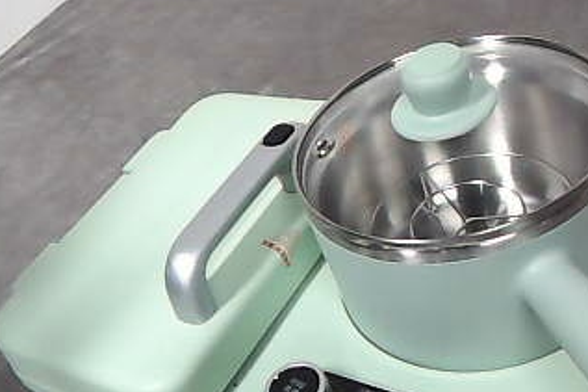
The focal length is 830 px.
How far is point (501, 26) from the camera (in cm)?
72.1
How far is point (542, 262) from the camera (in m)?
0.36
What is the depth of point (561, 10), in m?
0.71
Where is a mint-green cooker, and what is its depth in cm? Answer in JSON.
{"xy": [459, 177], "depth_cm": 39.9}
